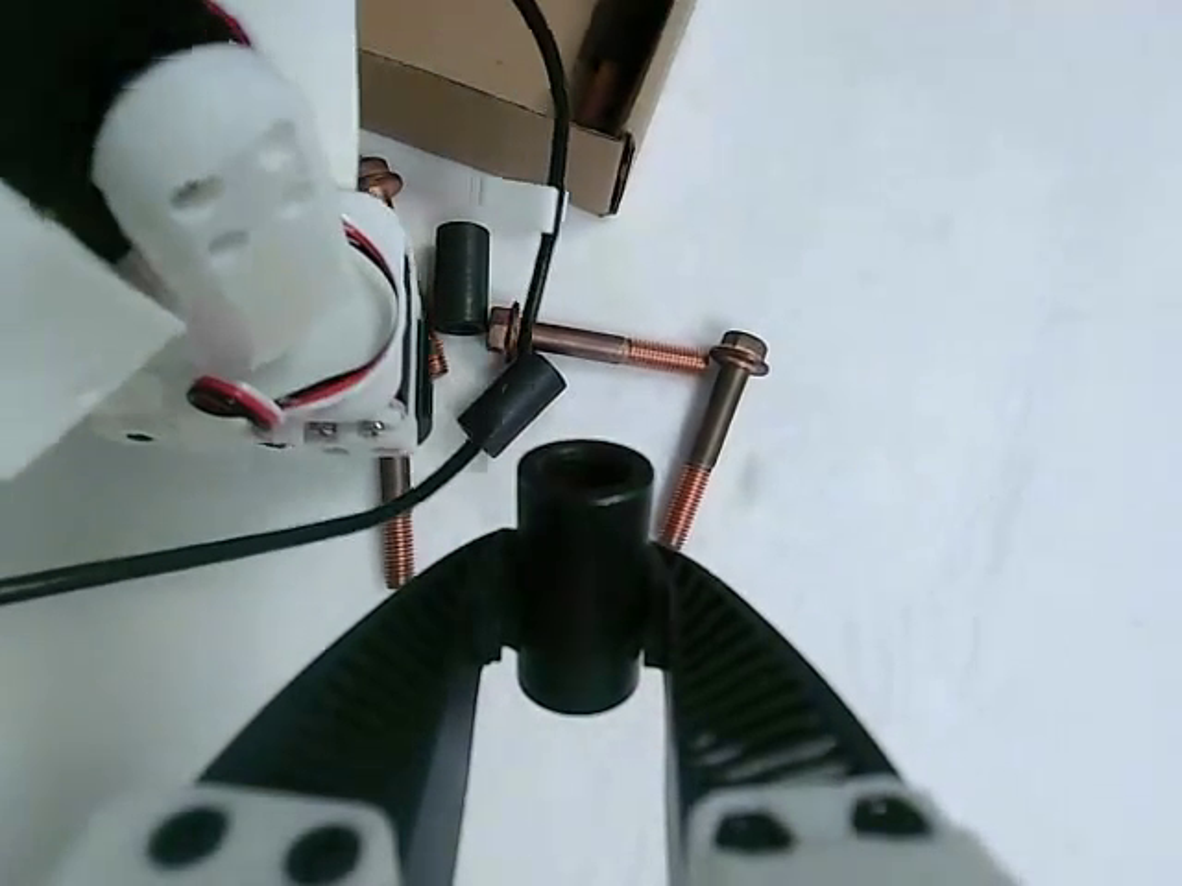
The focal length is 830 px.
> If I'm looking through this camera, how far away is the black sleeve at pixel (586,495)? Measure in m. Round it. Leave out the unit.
0.12
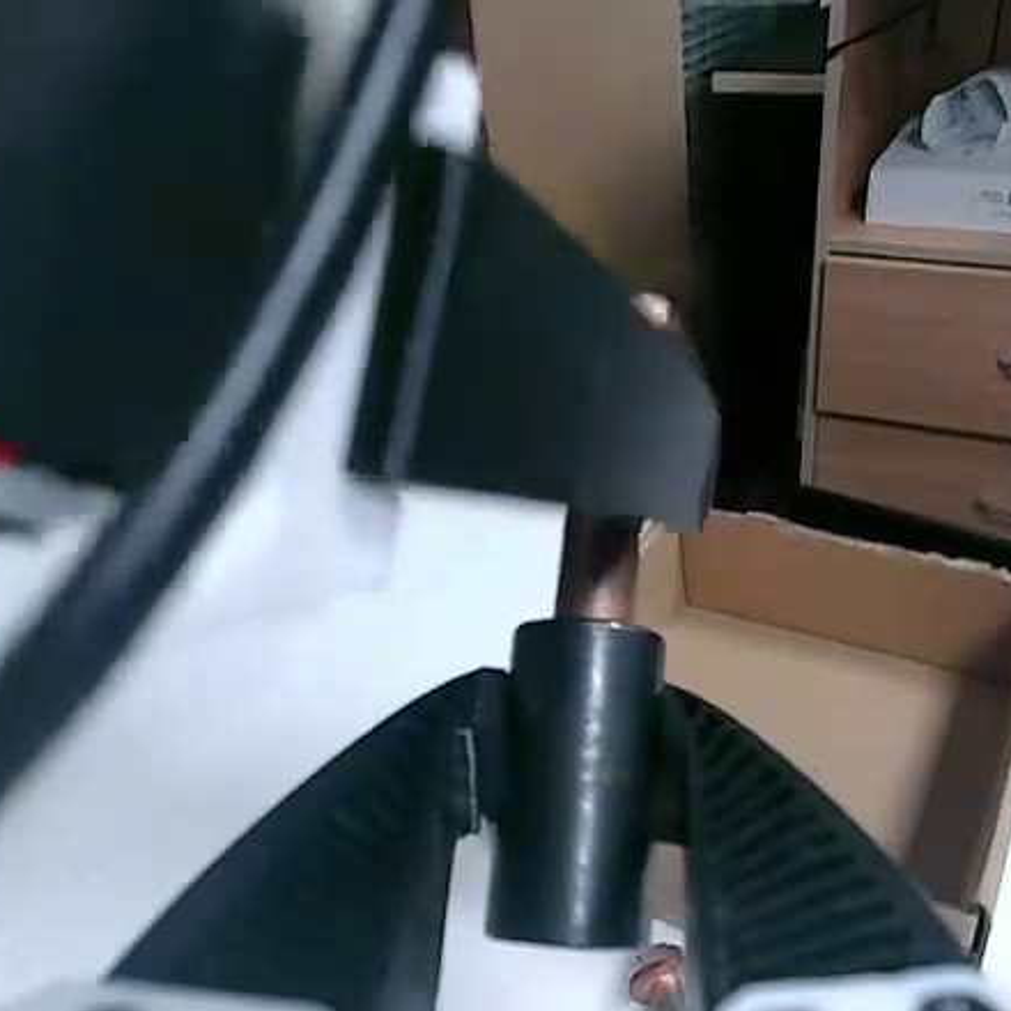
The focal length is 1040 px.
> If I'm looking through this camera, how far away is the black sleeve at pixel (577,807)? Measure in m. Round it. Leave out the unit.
0.12
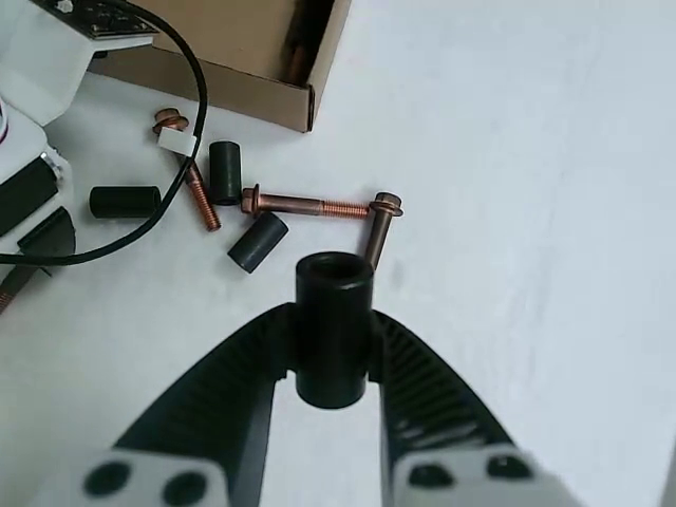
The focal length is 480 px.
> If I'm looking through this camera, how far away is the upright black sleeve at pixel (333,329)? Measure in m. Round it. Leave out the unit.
0.12
